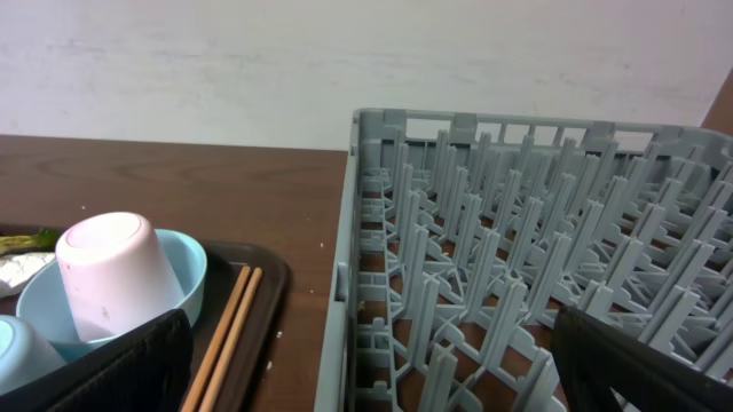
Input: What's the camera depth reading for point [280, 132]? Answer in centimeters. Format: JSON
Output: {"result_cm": 60.1}
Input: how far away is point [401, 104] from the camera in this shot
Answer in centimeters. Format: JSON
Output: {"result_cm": 57.9}
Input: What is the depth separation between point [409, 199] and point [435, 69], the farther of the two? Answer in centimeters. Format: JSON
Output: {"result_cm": 22.9}
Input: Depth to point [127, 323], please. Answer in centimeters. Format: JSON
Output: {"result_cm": 25.1}
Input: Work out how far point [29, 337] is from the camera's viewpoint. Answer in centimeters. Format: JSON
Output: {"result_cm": 18.2}
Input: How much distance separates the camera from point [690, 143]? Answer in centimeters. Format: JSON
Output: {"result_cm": 46.5}
